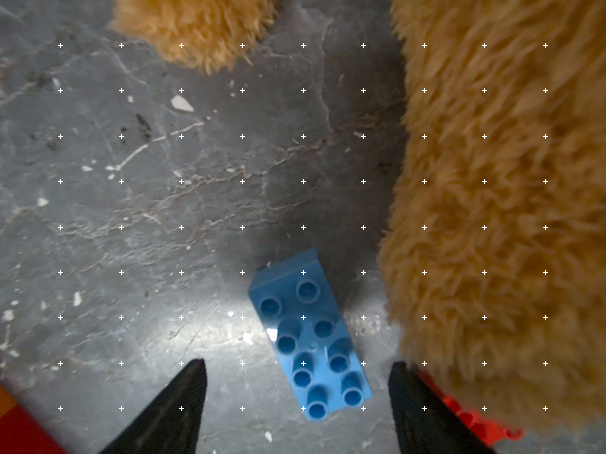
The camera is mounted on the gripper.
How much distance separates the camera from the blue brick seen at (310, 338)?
~103 mm
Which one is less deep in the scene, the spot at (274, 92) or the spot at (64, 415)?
the spot at (274, 92)
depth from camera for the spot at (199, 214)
~115 mm
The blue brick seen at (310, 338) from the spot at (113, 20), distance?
~141 mm
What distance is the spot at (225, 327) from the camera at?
~126 mm
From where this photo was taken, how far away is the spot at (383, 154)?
~110 mm
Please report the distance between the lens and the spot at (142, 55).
~103 mm
